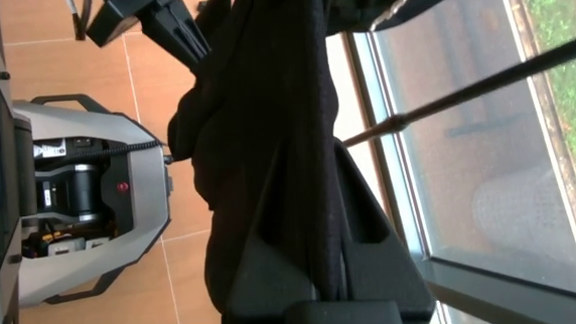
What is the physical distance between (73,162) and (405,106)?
1.24 m

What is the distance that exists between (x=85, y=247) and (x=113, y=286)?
0.655 ft

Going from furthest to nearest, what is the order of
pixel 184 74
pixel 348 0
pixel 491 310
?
pixel 184 74 → pixel 491 310 → pixel 348 0

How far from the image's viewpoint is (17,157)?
439mm

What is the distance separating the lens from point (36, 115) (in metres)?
0.90

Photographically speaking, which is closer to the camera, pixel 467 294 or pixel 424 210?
pixel 467 294

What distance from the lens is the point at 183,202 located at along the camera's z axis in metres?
1.22

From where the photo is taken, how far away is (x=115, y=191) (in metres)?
0.95

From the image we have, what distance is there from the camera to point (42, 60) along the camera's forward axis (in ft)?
3.70

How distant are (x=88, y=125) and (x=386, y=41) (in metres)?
1.22

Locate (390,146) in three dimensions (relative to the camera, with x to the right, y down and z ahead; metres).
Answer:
(0.445, -0.068, 1.417)

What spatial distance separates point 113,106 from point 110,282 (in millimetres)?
608

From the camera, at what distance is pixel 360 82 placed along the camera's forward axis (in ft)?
4.68

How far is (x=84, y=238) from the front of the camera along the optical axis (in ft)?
3.35

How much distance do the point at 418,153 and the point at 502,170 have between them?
0.39 metres

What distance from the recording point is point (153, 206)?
984 mm

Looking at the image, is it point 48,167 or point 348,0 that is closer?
point 348,0

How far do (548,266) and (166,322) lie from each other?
126.2 centimetres

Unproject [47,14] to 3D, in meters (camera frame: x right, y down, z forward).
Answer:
(-0.865, -0.532, 1.144)

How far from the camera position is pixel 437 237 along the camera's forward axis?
137.4 cm

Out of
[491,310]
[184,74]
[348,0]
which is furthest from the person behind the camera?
[184,74]

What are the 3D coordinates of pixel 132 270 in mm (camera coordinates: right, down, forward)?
(-549, 383, 1144)

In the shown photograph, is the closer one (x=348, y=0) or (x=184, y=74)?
(x=348, y=0)
